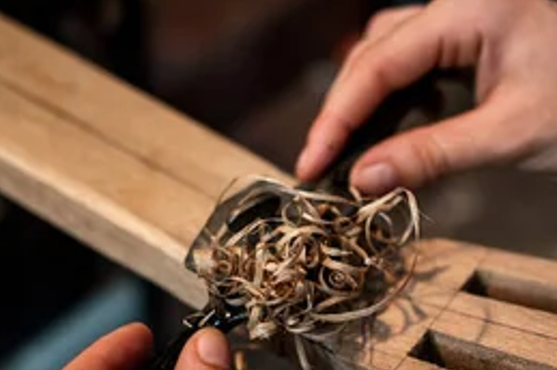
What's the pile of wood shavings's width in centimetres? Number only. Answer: 7.7
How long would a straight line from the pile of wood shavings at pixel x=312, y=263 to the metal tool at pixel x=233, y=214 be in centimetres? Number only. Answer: 4.2
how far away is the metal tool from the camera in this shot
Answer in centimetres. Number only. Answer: 34.2
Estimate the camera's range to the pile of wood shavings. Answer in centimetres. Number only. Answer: 32.1
